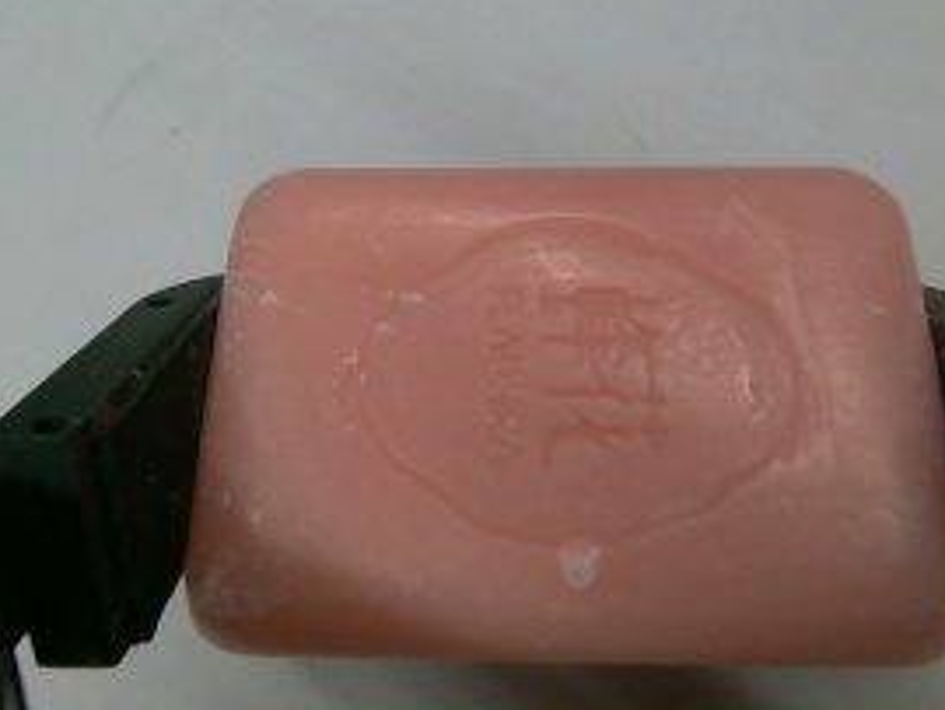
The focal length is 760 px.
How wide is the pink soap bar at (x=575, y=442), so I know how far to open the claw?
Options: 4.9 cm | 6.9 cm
4.9 cm

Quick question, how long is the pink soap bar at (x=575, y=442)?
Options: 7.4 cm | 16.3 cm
7.4 cm

